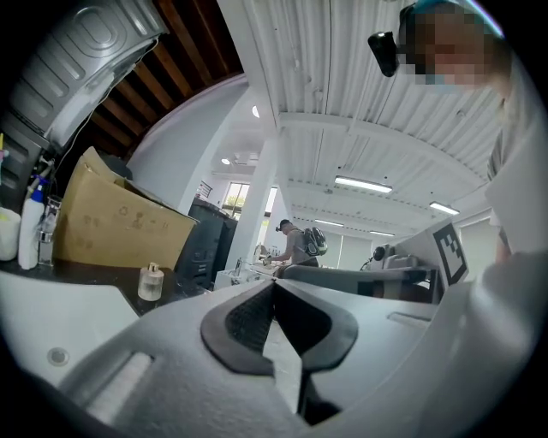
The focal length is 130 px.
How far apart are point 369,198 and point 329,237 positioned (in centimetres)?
206.3

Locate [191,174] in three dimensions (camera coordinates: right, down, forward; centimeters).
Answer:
(-56.0, -29.3, 78.0)

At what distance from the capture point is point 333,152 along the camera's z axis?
2.10 meters

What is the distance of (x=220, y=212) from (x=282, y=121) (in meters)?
1.50

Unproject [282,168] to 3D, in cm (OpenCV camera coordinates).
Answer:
(19.6, -104.9, 263.6)

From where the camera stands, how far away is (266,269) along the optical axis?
1.67 meters

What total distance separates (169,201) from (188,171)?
249 mm

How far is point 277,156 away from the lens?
1935 mm

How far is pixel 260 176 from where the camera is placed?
170.1cm

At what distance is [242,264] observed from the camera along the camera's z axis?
44.25 inches

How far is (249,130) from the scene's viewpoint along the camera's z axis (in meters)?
2.41

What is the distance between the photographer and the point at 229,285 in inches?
33.41

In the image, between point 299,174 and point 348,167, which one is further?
point 299,174

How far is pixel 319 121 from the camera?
1435 mm

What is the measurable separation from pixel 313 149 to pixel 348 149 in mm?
628

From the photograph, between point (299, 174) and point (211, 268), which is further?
point (299, 174)

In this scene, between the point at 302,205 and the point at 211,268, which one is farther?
the point at 302,205

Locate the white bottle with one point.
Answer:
(29, 231)
